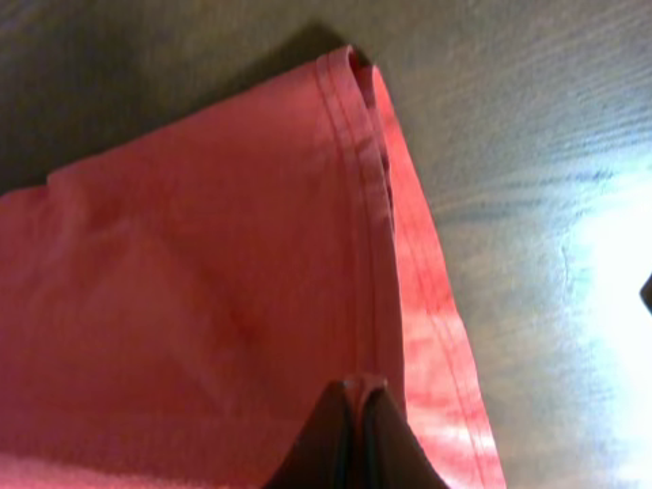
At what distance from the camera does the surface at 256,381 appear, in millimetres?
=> Close to 235 millimetres.
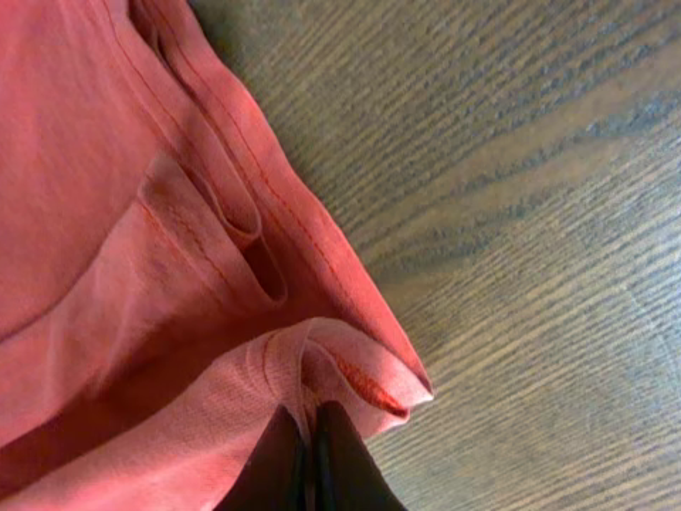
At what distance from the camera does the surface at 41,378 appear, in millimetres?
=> Close to 182 millimetres.
